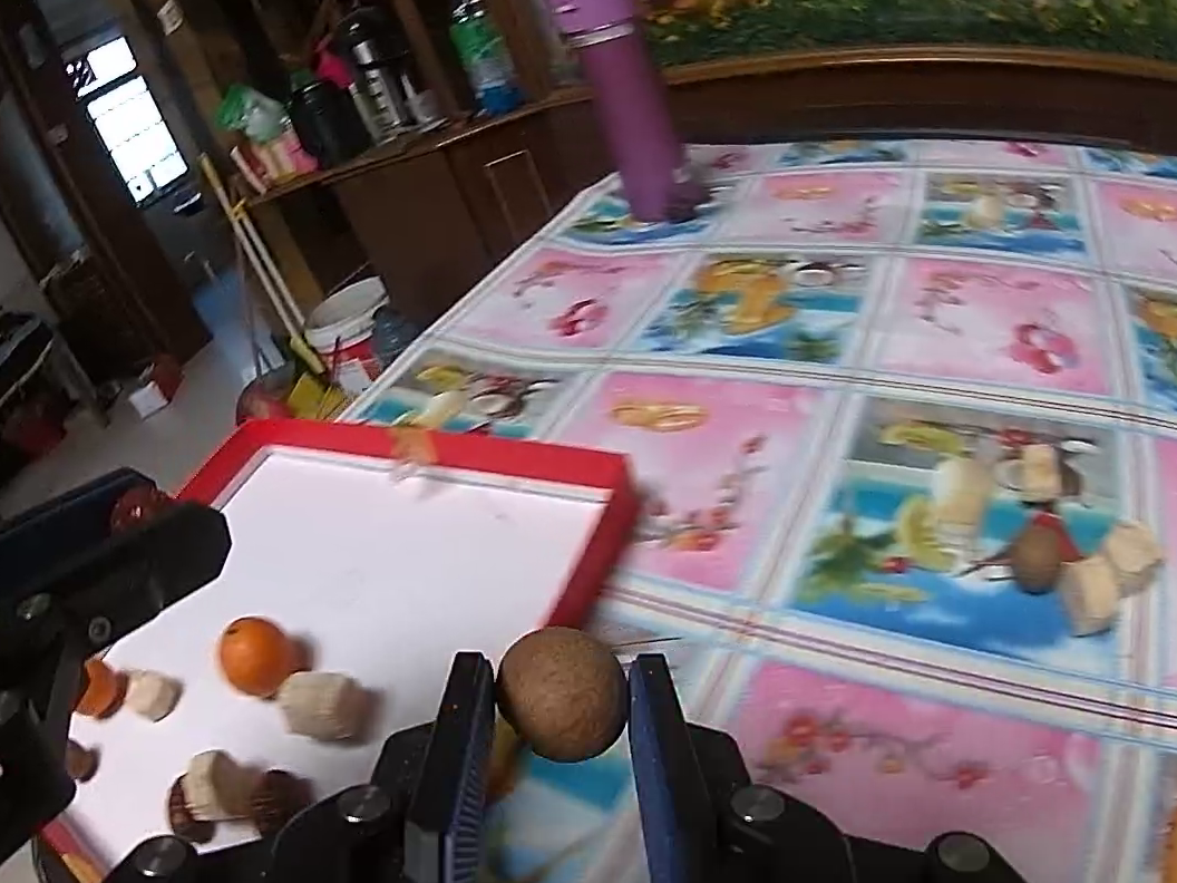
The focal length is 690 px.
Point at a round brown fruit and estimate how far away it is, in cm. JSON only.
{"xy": [563, 692], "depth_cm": 11.1}
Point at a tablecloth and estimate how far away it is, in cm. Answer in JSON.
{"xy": [959, 735], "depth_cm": 17.4}
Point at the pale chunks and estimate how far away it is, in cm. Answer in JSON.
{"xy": [323, 707], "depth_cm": 23.0}
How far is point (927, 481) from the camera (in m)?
0.250
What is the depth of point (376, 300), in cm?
184.8
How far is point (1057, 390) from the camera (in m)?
0.255
